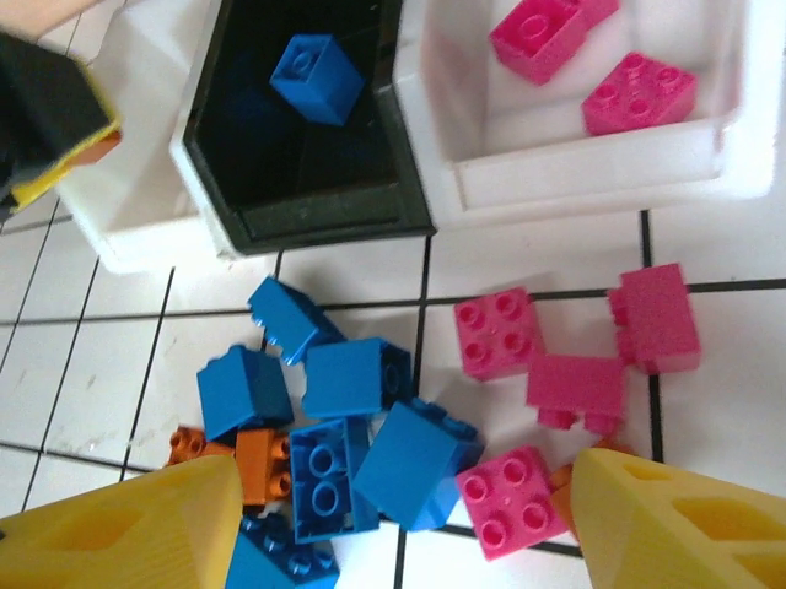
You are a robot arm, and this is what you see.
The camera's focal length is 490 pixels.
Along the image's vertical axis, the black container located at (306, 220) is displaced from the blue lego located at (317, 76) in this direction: down.
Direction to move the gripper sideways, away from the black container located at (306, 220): right.
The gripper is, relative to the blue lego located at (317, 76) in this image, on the right.
